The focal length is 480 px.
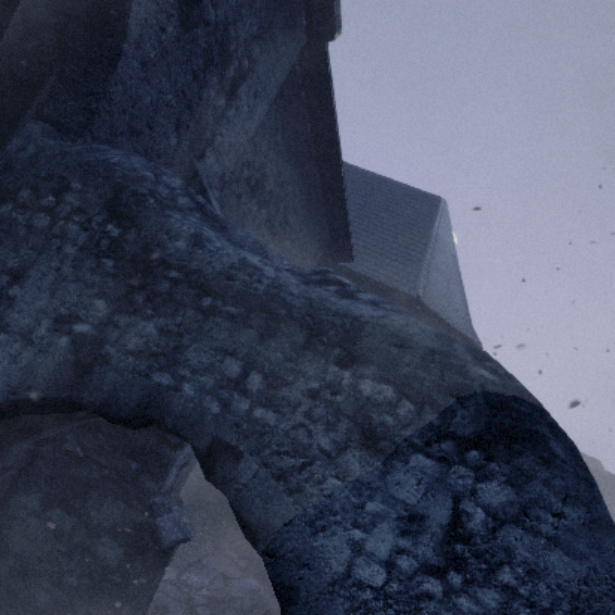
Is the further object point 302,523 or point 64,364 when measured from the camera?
point 64,364

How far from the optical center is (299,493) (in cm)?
195

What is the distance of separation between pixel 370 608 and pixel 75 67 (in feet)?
11.8

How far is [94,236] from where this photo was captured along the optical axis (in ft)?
8.75

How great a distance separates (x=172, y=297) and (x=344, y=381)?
991mm

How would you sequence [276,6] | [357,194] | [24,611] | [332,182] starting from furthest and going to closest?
1. [357,194]
2. [332,182]
3. [276,6]
4. [24,611]

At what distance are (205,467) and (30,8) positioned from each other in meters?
2.85

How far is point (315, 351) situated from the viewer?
2174 millimetres

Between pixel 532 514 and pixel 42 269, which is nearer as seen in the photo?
pixel 532 514

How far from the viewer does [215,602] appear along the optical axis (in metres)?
6.34

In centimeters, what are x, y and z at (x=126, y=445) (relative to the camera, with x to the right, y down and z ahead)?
(-146, 112, 371)

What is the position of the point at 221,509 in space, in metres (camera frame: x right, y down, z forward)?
(-1.83, 4.29, 9.78)

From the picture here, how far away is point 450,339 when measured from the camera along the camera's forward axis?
220cm

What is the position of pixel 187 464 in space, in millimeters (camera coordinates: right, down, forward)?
(-1045, 1368, 4006)

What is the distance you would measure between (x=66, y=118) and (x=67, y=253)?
42.5 inches

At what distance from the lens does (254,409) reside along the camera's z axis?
2.12 meters

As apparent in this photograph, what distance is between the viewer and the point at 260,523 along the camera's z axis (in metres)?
1.95

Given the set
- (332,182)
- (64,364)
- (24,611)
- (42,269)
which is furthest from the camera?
(332,182)

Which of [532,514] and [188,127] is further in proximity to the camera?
[188,127]

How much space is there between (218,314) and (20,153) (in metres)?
1.83

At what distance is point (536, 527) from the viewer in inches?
69.4

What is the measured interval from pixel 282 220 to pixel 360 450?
6398 millimetres

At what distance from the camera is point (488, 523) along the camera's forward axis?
1.80m
